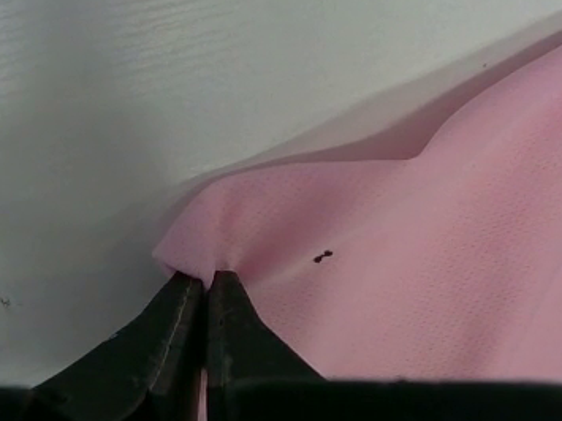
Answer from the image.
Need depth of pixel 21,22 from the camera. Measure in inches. around 4.7 inches
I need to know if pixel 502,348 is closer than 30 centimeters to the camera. yes
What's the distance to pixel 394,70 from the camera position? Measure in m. around 0.149 meters
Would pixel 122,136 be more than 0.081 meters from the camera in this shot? yes
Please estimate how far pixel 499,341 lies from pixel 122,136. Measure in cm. around 11.8 centimeters
